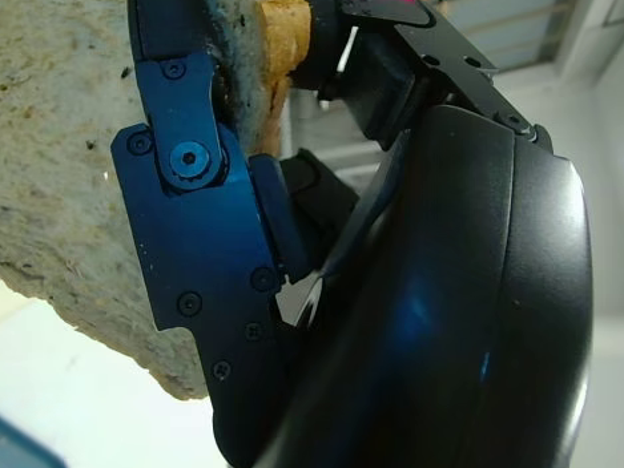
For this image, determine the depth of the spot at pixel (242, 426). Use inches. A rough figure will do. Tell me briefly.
The spot at pixel (242, 426) sits 3 in from the camera.
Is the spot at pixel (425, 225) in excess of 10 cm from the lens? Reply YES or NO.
NO
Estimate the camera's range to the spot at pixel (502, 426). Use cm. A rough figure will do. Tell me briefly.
The distance between the lens and the spot at pixel (502, 426) is 5 cm.
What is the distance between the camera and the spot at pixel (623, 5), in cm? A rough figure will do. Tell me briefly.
From the lens, the spot at pixel (623, 5) is about 305 cm away.
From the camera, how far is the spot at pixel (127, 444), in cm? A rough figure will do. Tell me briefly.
The spot at pixel (127, 444) sits 42 cm from the camera.
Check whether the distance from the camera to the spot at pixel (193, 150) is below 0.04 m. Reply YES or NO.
NO
